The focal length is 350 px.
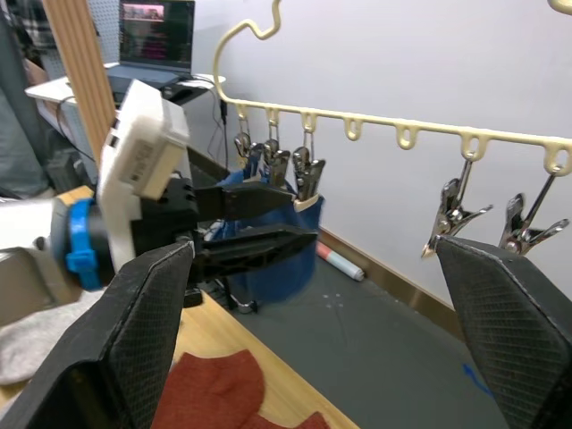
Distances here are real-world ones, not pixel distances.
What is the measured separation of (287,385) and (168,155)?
10.27 inches

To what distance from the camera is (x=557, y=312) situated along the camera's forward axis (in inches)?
2.50

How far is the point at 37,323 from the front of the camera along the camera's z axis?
14.66 inches

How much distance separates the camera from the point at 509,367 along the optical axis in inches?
2.81

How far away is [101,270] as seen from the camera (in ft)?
0.59

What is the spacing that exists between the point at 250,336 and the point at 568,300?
1.101ft

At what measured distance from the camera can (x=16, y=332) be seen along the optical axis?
36.1 centimetres

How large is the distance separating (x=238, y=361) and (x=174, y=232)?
0.695 feet

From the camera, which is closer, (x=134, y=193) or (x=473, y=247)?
(x=473, y=247)

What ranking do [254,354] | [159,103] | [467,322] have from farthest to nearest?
[254,354] > [159,103] > [467,322]

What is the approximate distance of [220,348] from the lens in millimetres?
358

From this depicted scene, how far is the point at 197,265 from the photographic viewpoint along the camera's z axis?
0.601ft

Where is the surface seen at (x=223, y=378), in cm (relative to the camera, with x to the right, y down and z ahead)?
(-5.9, 15.7, 32.9)

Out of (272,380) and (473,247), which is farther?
(272,380)

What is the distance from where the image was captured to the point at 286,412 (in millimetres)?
306

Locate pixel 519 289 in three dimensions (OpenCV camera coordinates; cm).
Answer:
(4.7, 1.5, 6.9)

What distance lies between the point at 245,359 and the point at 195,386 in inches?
2.04

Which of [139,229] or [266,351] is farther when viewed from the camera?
[266,351]

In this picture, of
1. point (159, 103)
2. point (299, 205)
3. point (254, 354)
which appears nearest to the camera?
point (159, 103)

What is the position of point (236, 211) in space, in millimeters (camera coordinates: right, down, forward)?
(-33, -1, 232)

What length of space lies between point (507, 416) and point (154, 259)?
85mm

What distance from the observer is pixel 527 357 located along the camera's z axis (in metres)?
0.07

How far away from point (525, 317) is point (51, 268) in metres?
0.19
